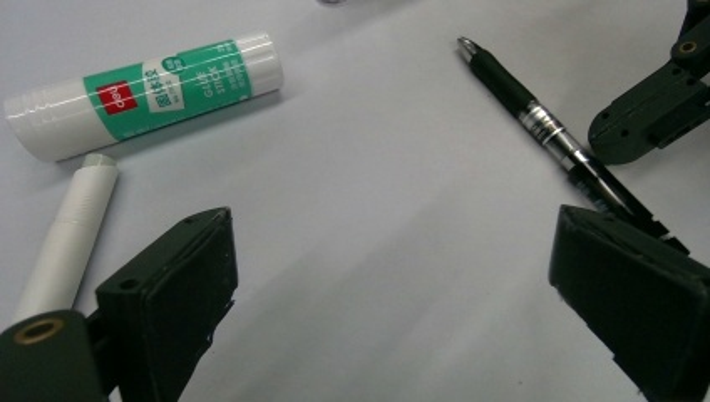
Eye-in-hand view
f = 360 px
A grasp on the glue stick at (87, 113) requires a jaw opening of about 2.4 cm.
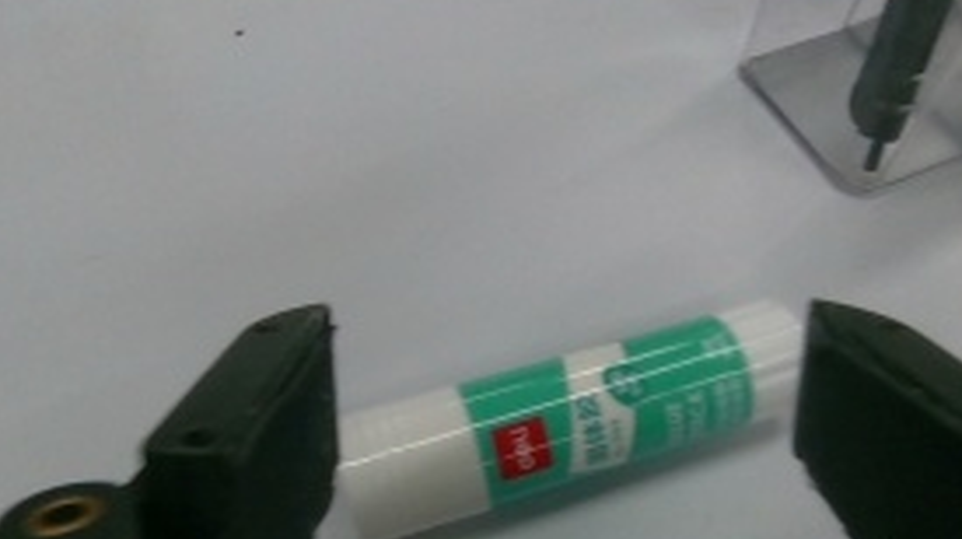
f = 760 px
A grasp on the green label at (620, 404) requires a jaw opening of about 2.2 cm.
